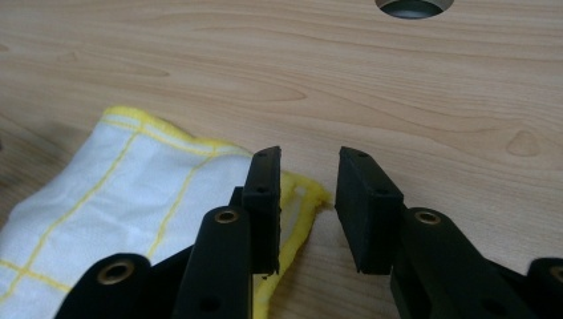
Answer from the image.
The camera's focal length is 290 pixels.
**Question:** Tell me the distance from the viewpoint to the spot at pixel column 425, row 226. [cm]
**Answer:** Around 6.6 cm

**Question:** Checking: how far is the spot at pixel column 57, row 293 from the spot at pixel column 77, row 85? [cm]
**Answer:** Around 16.3 cm

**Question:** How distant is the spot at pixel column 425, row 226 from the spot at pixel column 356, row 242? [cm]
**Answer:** Around 2.1 cm

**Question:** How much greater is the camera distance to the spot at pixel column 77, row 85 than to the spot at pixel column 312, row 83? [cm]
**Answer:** Around 3.9 cm

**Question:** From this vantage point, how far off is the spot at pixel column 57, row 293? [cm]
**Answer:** Around 10.0 cm

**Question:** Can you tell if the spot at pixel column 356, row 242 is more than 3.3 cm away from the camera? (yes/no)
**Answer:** Yes

